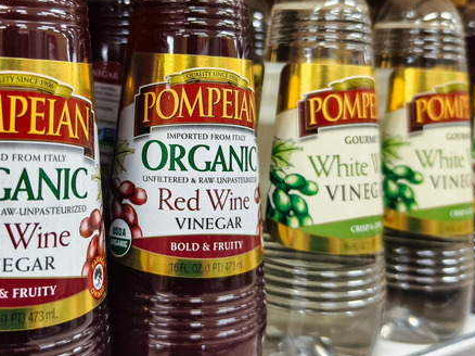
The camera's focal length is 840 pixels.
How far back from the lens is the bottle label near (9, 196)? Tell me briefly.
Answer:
Around 31.6 cm.
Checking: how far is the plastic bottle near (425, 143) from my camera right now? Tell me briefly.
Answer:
Roughly 46.4 cm.
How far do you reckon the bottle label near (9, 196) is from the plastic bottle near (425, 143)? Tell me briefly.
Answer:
About 25.1 cm, straight-line.
